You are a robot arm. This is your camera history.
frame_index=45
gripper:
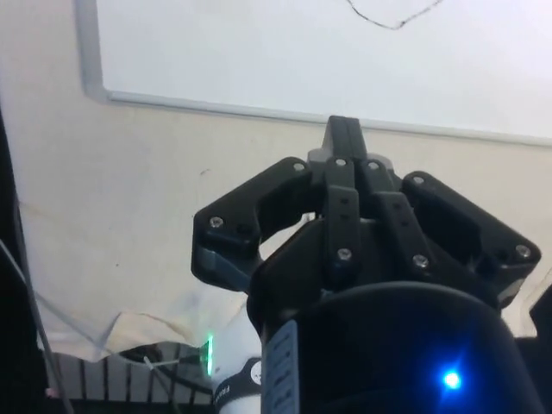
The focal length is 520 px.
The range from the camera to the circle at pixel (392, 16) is 52.5 centimeters.
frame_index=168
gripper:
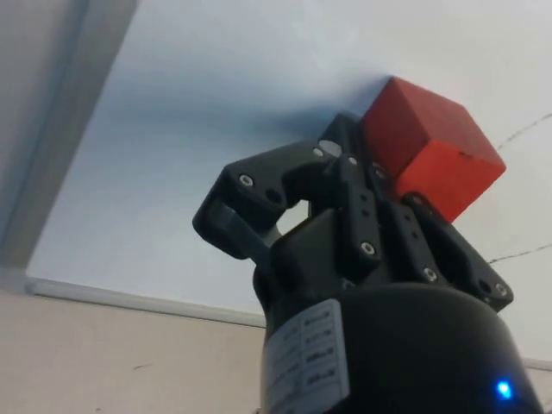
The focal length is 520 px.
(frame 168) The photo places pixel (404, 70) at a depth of 25.4 centimeters.
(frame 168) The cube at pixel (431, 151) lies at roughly 22.0 centimeters from the camera.
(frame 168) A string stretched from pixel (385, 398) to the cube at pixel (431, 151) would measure 14.4 centimeters.
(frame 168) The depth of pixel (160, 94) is 24.1 centimeters.
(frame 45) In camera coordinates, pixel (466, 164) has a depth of 66.4 centimeters.
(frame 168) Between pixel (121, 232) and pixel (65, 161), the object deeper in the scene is pixel (121, 232).
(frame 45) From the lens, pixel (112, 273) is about 77.0 centimeters away.
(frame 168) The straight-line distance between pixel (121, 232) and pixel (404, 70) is 17.8 centimeters.
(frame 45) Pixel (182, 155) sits 63.5 centimeters from the camera.
